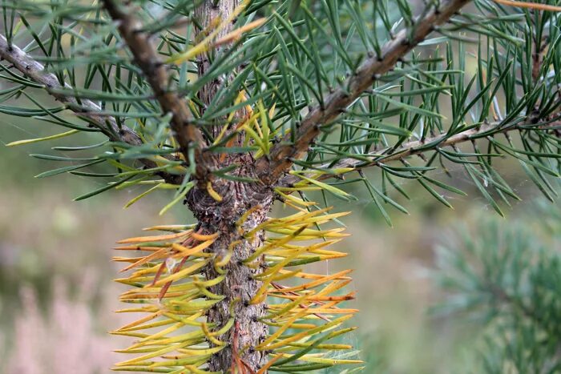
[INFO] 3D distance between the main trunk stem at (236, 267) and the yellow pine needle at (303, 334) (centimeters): 4.0
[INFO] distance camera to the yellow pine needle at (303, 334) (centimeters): 36.4
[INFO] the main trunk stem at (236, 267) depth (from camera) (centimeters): 37.5
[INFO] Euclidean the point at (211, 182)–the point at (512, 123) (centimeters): 13.8
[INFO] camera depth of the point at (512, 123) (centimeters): 39.3
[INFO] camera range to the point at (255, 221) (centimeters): 37.9
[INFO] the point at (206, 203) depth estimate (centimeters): 36.9
